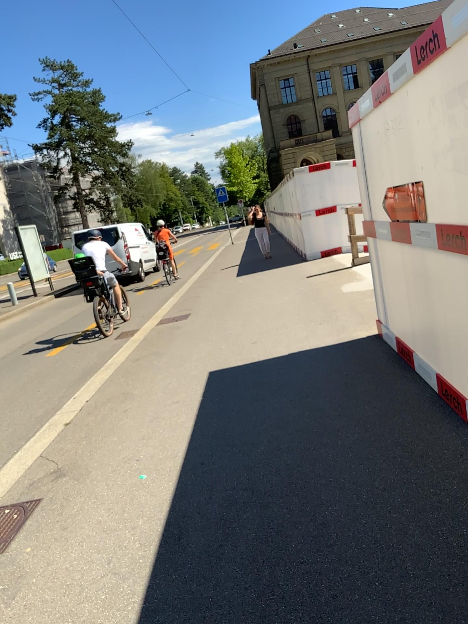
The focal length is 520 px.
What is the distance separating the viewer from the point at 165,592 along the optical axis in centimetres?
214

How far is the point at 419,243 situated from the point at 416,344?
2.68 ft

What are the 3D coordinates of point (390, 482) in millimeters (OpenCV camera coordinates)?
(757, 842, 2555)

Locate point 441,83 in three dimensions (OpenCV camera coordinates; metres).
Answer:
(0.97, -1.07, 2.47)

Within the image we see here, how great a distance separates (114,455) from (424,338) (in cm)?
226

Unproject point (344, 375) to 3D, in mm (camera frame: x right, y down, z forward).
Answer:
(870, 522, 4188)

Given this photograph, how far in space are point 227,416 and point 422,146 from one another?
87.2 inches

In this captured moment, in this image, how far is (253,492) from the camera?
8.93 ft

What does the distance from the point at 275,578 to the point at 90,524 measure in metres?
1.16

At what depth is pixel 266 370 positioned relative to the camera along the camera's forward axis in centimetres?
472

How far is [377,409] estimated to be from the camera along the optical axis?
11.2ft

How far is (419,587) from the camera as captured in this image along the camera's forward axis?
187cm

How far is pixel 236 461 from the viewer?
311 centimetres

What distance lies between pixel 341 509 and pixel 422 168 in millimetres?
1907

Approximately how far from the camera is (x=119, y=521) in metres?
2.73

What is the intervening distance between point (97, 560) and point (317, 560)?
1034 millimetres

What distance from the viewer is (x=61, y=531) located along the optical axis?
2.77 metres

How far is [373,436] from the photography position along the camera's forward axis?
10.1 feet
